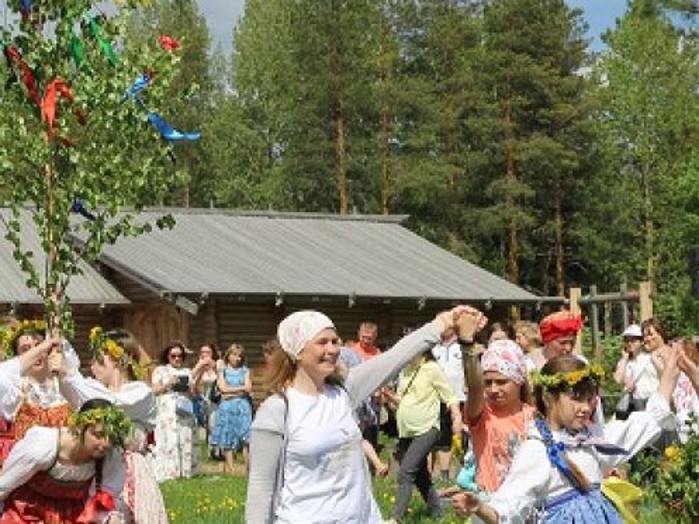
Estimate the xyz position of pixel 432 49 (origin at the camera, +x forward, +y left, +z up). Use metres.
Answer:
(55.37, -2.54, 6.50)

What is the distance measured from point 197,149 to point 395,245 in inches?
879

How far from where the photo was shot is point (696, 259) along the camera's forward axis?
694 inches

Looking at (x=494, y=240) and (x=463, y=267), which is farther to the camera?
(x=494, y=240)

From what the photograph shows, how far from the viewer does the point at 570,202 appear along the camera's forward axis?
179 feet

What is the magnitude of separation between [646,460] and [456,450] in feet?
14.5

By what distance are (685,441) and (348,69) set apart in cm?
4647

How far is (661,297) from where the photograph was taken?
195 ft

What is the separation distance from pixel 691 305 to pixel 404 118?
1150cm

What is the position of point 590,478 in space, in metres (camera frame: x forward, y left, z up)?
(6.72, -0.91, -0.81)

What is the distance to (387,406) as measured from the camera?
2066 cm

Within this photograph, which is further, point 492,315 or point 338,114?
point 338,114

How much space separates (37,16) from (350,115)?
4530 centimetres

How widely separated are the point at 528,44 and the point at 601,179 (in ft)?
19.6

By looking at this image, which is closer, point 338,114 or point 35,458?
point 35,458

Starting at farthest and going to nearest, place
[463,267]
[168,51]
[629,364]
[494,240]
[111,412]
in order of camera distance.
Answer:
1. [494,240]
2. [463,267]
3. [629,364]
4. [168,51]
5. [111,412]

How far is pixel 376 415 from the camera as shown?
18755 mm

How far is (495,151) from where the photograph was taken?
2091 inches

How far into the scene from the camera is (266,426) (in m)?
7.14

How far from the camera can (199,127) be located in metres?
60.4

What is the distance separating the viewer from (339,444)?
7227mm

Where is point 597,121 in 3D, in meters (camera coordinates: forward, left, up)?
(58.27, -8.00, 4.54)

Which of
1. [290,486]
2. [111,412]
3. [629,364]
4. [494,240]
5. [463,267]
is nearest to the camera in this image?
[290,486]
